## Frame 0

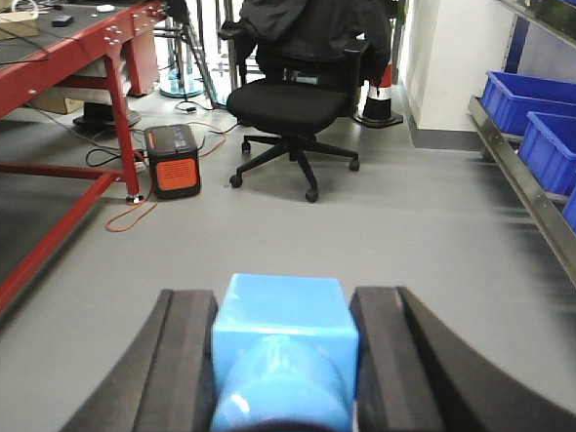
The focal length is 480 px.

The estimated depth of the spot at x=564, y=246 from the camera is 143 cm.
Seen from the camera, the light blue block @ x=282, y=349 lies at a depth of 10 cm.
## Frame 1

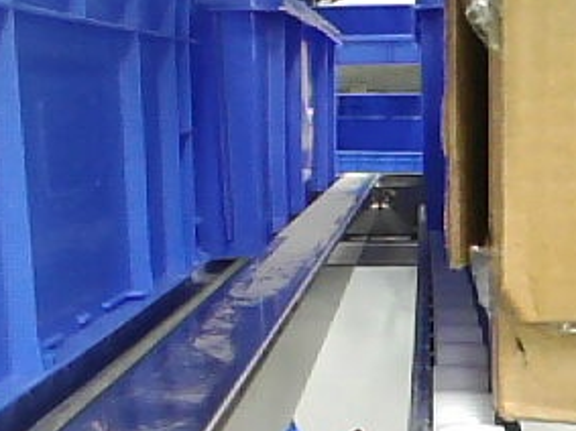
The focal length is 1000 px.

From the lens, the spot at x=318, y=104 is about 87 cm away.
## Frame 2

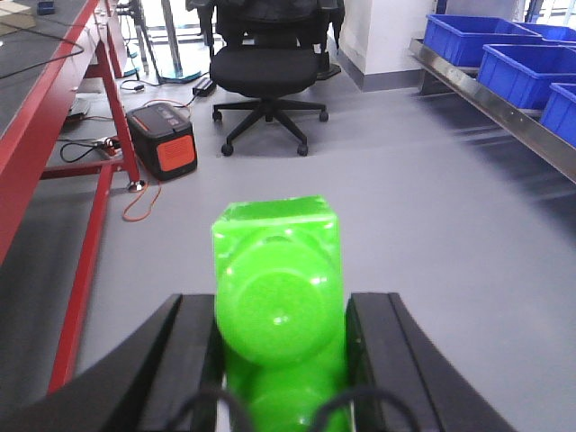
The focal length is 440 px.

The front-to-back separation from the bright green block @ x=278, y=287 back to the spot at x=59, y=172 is 183 cm.
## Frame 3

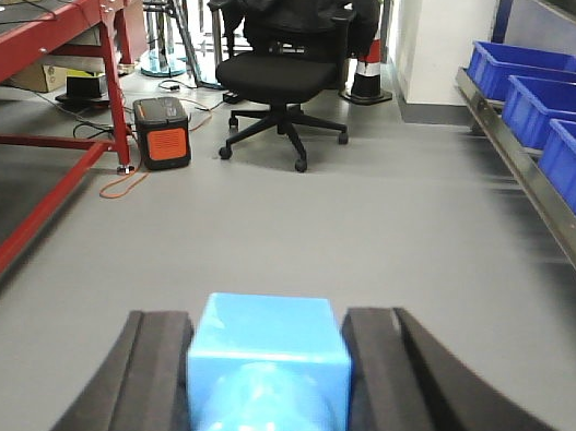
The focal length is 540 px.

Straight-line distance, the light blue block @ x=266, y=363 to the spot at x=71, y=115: 314 cm.
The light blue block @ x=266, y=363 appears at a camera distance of 9 cm.
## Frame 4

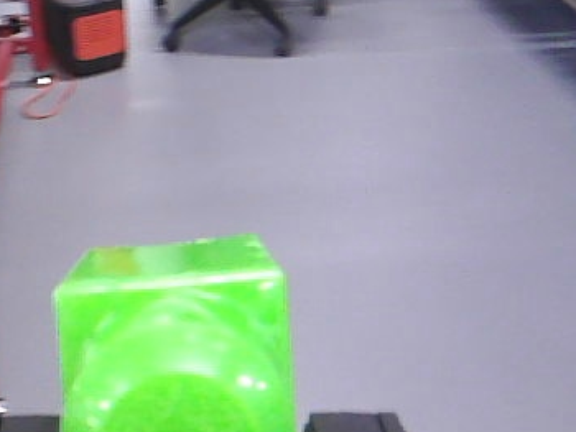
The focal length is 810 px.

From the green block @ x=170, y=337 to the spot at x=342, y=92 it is 252 cm.
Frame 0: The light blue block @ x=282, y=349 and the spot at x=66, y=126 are 310 cm apart.
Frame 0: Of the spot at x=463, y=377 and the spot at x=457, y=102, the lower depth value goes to the spot at x=463, y=377.
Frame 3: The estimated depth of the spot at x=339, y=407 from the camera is 10 cm.
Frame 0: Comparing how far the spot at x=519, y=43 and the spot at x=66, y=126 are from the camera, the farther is the spot at x=66, y=126.
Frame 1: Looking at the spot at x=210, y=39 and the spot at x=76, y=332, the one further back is the spot at x=210, y=39.
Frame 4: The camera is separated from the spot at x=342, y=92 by 258 cm.
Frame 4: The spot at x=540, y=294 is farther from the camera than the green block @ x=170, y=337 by 176 cm.
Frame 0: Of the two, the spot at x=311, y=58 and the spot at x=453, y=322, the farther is the spot at x=311, y=58.
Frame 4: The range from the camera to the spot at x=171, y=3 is 310 cm.
